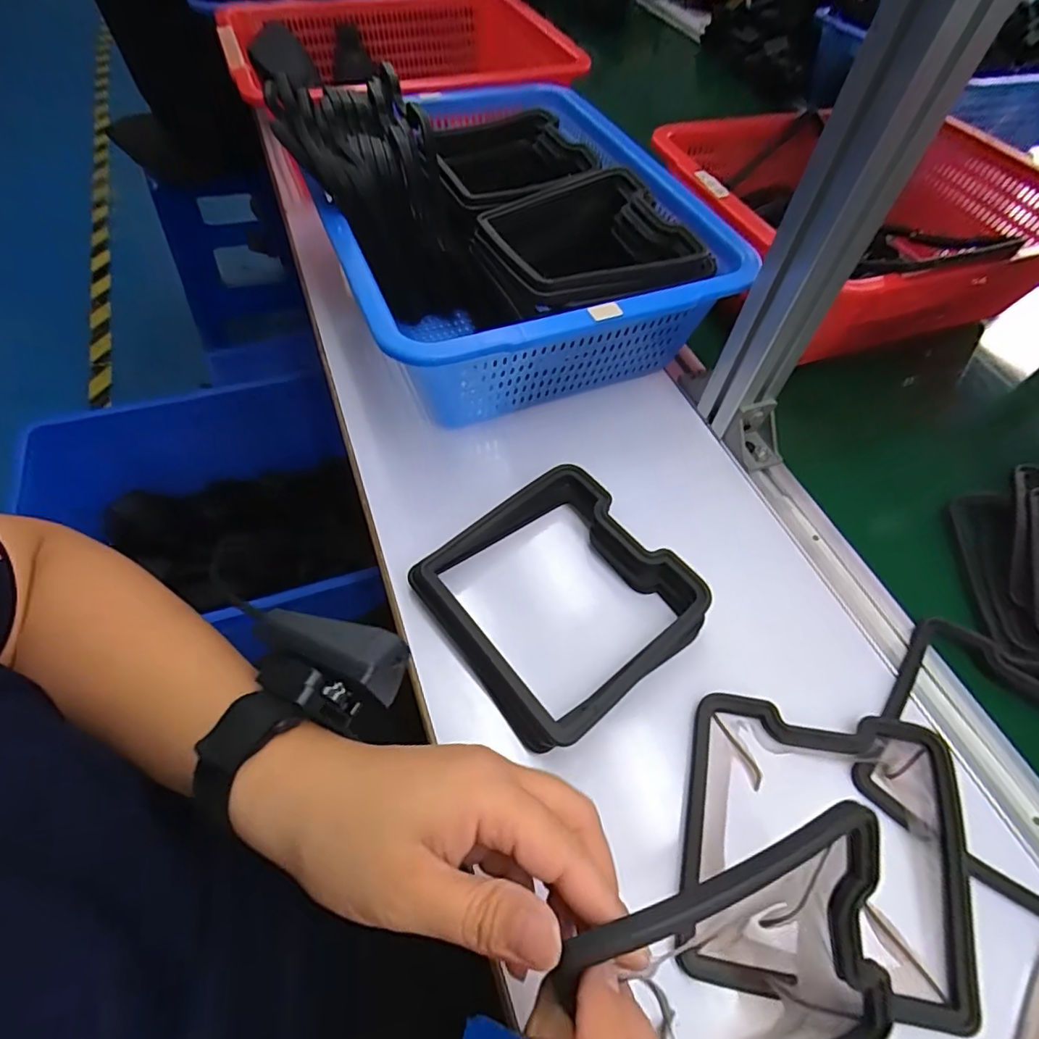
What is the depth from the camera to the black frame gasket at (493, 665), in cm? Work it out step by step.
Edge pixels: (483, 690), (674, 553)
Physical span across the line of sight ≈ 15.7 cm
Apparent span = √((674 − 483)² + (690 − 553)²) = 235 px
Focal length ≈ 550 px
Distance = focal length × physical span / apparent span = 550 × 15.7 / 235 = 36.7 cm
